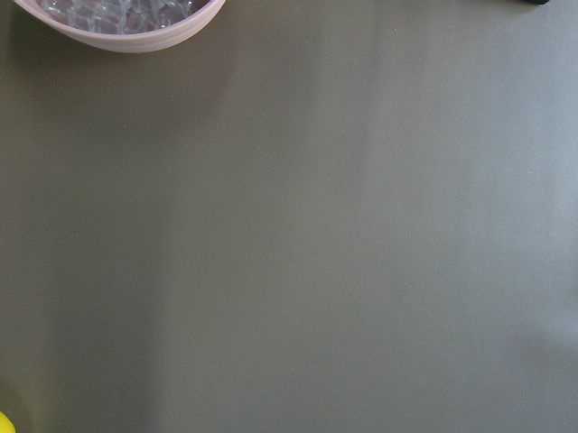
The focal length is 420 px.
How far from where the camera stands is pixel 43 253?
361 mm

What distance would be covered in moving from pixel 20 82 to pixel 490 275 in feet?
1.559

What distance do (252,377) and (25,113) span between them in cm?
30.9

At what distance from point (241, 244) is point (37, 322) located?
186mm

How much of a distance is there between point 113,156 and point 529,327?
435mm

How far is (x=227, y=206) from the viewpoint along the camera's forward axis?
385mm

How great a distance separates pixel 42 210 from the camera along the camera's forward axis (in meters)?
0.363

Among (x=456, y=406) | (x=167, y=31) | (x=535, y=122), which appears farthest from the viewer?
(x=535, y=122)

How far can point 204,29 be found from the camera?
39.0 cm

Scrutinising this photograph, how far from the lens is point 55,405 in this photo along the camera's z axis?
35.6 cm

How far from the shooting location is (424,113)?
0.417 m

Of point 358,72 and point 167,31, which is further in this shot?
point 358,72

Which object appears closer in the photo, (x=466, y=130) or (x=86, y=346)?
(x=86, y=346)

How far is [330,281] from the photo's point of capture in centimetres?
39.5

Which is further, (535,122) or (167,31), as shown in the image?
(535,122)

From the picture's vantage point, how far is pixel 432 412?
402mm

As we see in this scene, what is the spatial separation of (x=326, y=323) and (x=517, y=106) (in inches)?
11.68

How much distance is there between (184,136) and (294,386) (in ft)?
0.825

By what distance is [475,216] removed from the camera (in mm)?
419

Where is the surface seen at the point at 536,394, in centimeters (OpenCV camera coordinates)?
(24.7, 18.1, 41.8)

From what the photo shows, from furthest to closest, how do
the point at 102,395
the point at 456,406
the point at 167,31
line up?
the point at 456,406, the point at 102,395, the point at 167,31

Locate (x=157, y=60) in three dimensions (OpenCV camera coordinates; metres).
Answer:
(-0.121, -0.142, 0.383)

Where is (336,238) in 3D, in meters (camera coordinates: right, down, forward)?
(0.044, 0.022, 0.398)
